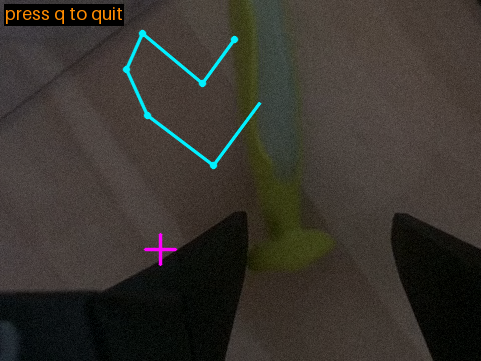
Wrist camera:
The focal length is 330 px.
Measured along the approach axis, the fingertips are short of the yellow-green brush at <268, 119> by 1.4 cm.
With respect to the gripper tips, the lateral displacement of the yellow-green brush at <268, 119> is 1.7 cm left.
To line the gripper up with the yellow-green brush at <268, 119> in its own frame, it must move 3.6 cm up.
